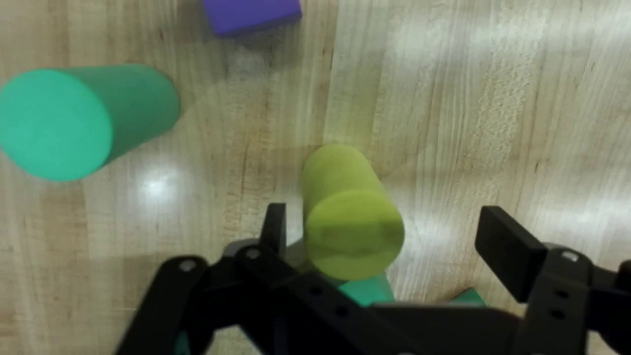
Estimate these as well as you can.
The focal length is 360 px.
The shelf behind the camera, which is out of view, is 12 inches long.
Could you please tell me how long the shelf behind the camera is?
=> 12 inches
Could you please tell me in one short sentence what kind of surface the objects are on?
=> The objects are on a light wooden surface.
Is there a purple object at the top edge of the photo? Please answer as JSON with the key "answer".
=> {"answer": "yes"}
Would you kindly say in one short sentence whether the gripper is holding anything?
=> The gripper's black fingers are open and it does not appear to be holding anything.
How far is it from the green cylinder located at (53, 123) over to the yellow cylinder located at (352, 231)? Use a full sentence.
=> The straight-line distance between the green cylinder located at (53, 123) and the yellow cylinder located at (352, 231) is 11 centimeters.
